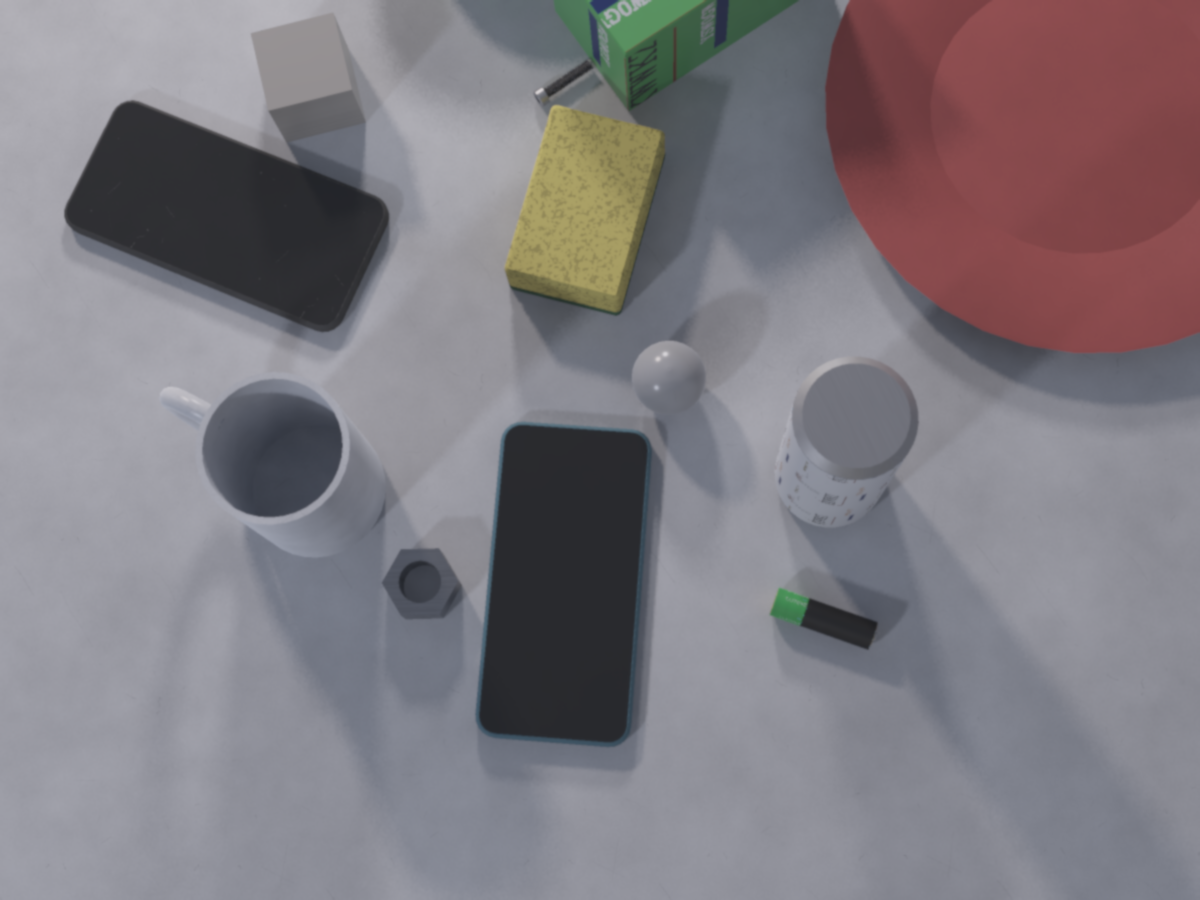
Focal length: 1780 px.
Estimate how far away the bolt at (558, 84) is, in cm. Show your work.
True size ~ 3.4 cm
Endpoints: (537, 99), (591, 63)
Apparent size = sqrt((591 - 537)**2 + (99 - 63)**2) = 65 px
Distance = focal length * true size / apparent size = 1780 * 3.4 / 65 = 93.1 cm
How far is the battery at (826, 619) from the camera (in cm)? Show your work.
True size ~ 5.0 cm
Endpoints: (774, 601), (875, 636)
Apparent size = sqrt((875 - 774)**2 + (636 - 601)**2) = 107 px
Distance = focal length * true size / apparent size = 1780 * 5.0 / 107 = 83.2 cm
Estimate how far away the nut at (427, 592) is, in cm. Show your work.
True size ~ 3.9 cm
Endpoints: (400, 549), (442, 617)
Apparent size = sqrt((442 - 400)**2 + (617 - 549)**2) = 80 px
Distance = focal length * true size / apparent size = 1780 * 3.9 / 80 = 86.8 cm
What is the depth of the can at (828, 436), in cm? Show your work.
True size ~ 5.0 cm
Endpoints: (787, 423), (902, 461)
Apparent size = sqrt((902 - 787)**2 + (461 - 423)**2) = 121 px
Distance = focal length * true size / apparent size = 1780 * 5.0 / 121 = 73.6 cm
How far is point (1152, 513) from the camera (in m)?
0.863
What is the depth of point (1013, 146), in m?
0.899
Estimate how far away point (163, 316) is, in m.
0.903
